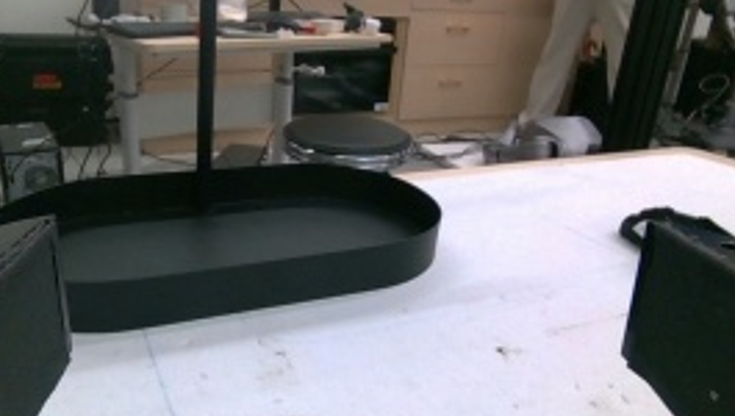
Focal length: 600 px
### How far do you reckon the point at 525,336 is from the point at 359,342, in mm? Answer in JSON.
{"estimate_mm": 93}

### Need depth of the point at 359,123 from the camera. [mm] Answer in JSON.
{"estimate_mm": 1579}

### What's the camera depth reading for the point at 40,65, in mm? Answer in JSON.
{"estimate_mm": 2507}

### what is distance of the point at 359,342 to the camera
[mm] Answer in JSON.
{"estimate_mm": 319}

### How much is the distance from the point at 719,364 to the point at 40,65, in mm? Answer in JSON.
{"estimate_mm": 2923}

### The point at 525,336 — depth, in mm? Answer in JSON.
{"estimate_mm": 343}

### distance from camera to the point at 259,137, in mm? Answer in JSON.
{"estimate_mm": 2210}

